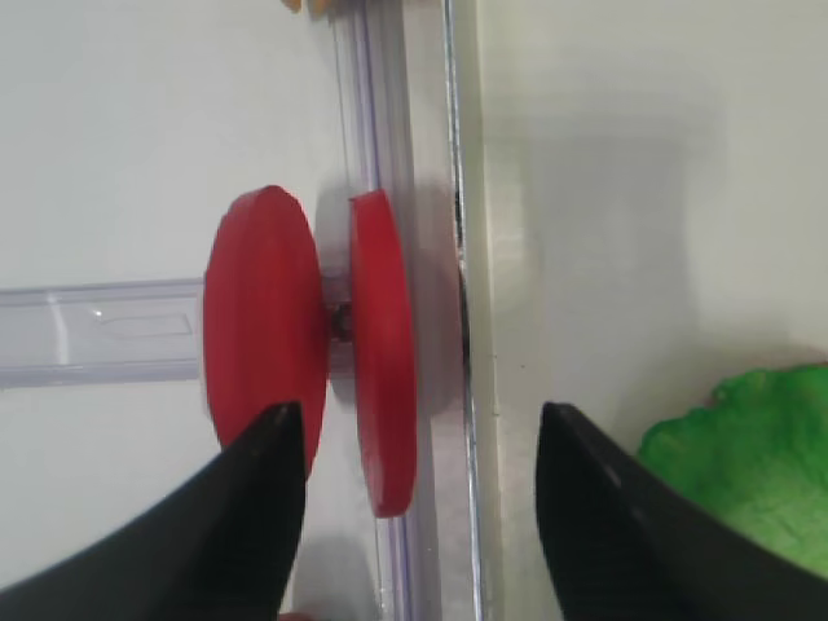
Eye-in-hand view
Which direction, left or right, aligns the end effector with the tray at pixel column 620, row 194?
right
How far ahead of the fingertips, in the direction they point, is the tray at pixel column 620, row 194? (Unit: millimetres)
95 millimetres
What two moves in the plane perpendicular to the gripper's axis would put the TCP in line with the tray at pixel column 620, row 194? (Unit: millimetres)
right by 65 millimetres and up by 22 millimetres
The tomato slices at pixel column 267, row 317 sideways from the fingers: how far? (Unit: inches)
left by 1.4 inches
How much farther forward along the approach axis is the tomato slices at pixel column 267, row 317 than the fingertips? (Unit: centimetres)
3.4 centimetres
